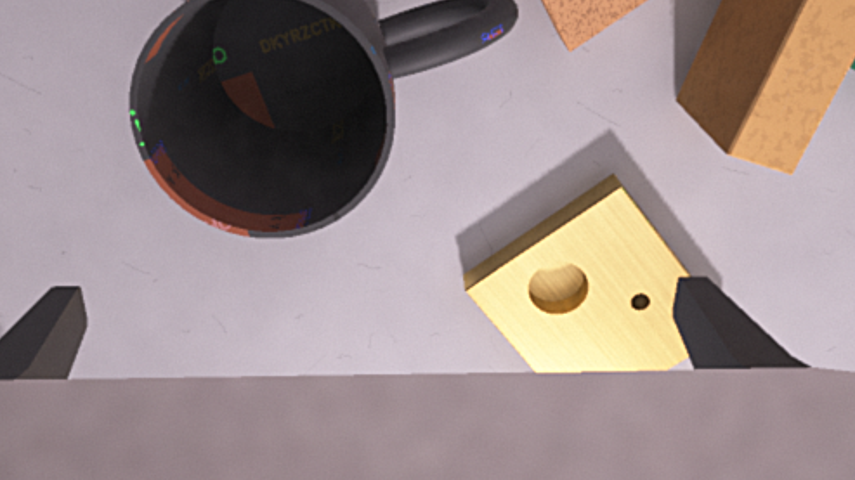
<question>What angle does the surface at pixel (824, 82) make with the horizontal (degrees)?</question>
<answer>0</answer>
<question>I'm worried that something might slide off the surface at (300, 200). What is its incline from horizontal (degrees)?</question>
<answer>87</answer>
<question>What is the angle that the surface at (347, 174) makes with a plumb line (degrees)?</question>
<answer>3</answer>
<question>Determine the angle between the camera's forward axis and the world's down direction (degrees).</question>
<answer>26</answer>
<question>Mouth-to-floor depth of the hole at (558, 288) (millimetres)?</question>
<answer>10</answer>
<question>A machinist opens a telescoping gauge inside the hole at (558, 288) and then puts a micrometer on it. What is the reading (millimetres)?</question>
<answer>23</answer>
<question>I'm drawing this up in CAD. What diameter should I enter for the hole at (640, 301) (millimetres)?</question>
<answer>8</answer>
